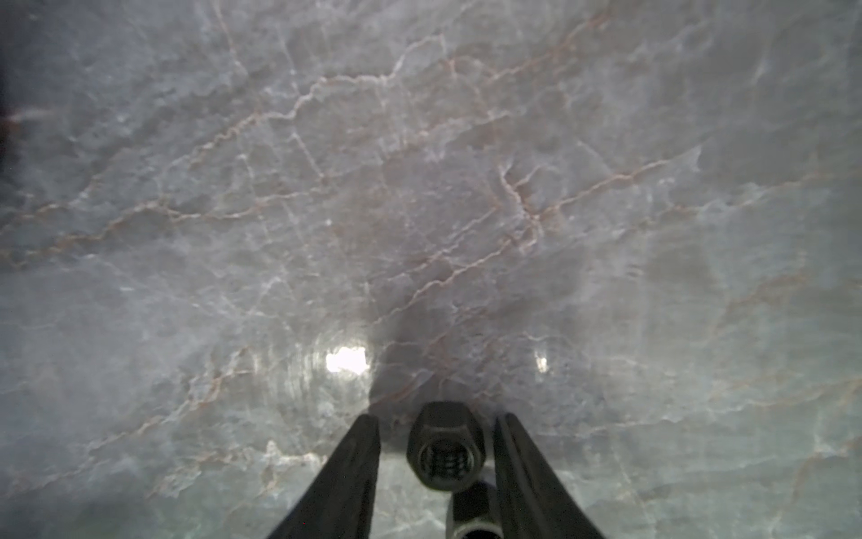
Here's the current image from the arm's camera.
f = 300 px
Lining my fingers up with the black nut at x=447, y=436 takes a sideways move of 0.004 meters to the right.
